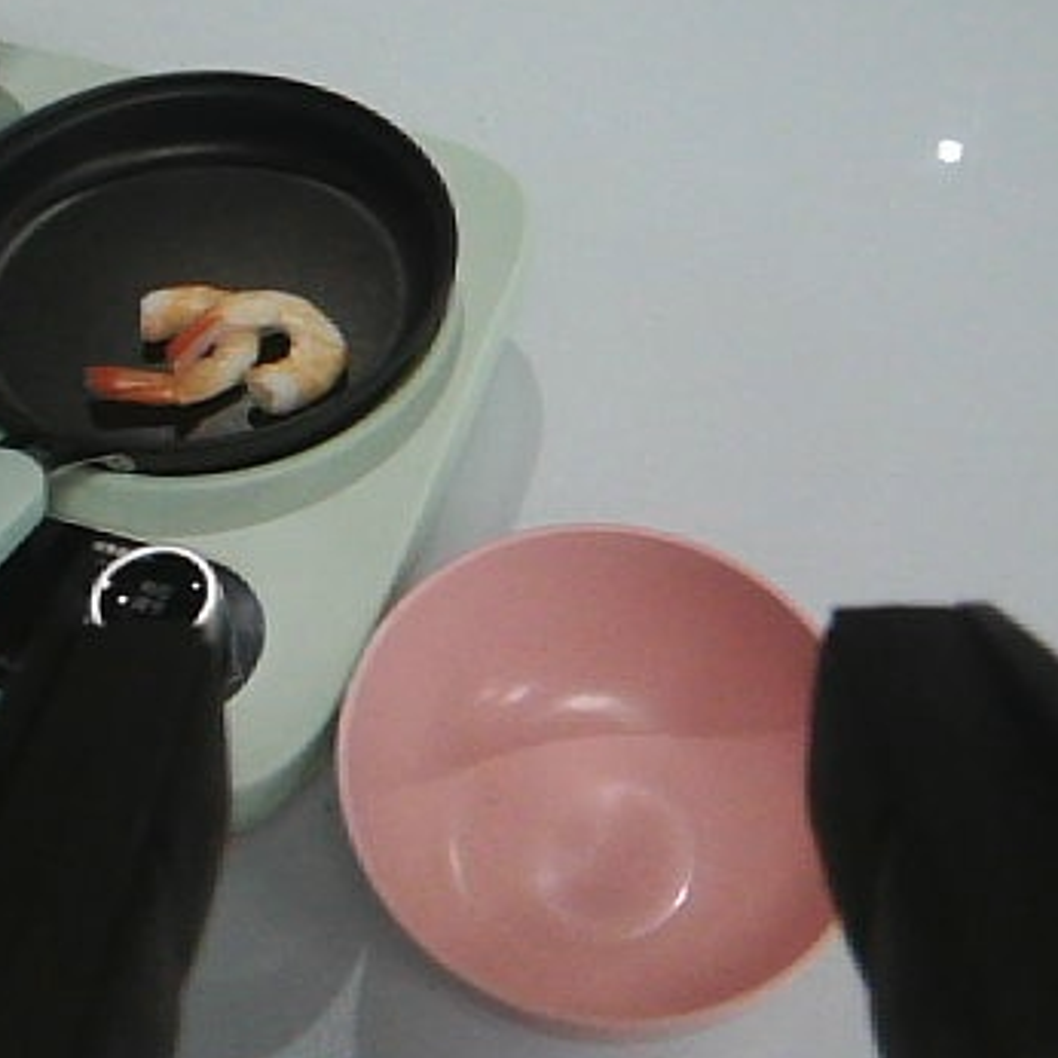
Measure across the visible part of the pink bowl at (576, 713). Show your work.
Real size ≈ 12.3 cm
Opposite edges: (568, 530), (596, 1031)
Apparent size = √((596 − 568)² + (1031 − 530)²) = 502 px
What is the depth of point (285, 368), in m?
0.441
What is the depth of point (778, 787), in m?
0.391
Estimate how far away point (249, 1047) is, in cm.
37.4
